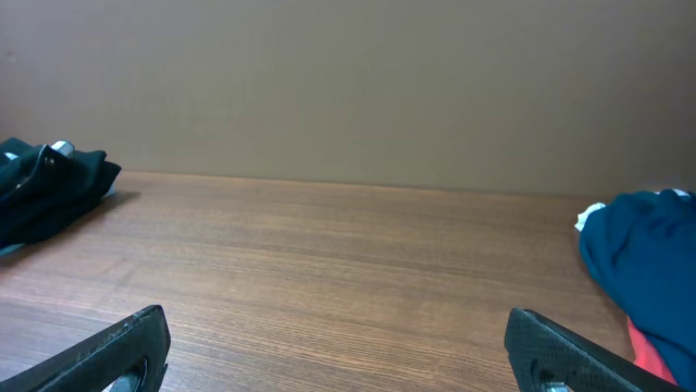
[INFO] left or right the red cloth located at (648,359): Right.
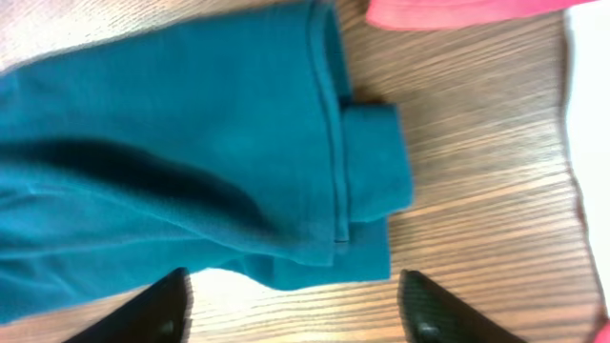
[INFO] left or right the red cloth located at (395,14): Right.
